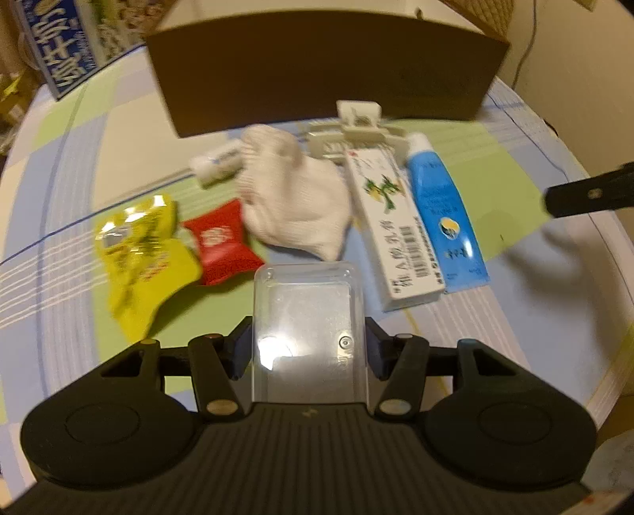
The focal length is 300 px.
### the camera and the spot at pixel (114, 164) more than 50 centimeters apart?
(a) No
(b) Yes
(a) No

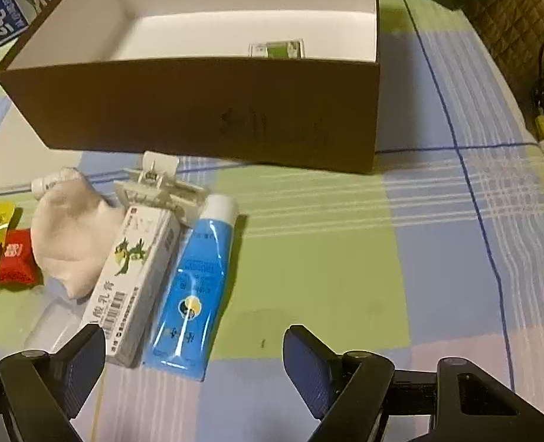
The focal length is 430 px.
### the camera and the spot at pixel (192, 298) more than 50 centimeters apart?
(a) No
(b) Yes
(a) No

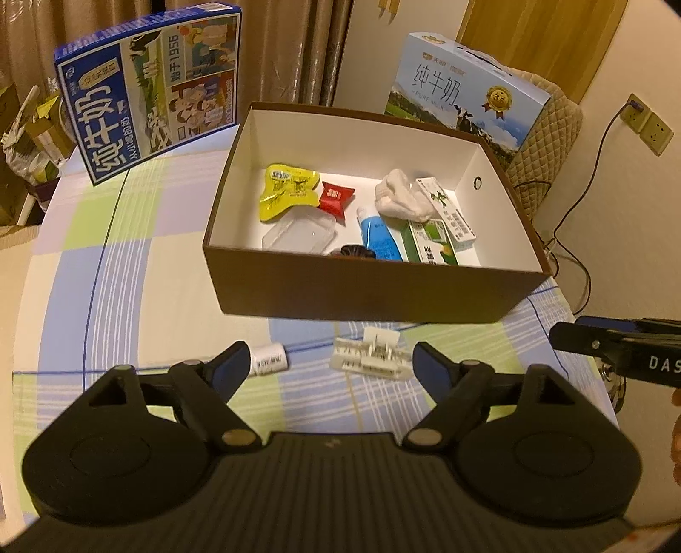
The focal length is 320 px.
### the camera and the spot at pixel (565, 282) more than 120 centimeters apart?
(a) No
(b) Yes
(a) No

